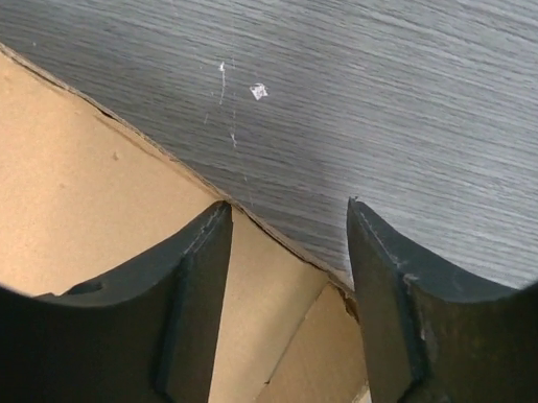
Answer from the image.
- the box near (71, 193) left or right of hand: Left.
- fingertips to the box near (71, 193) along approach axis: 0.023 meters.
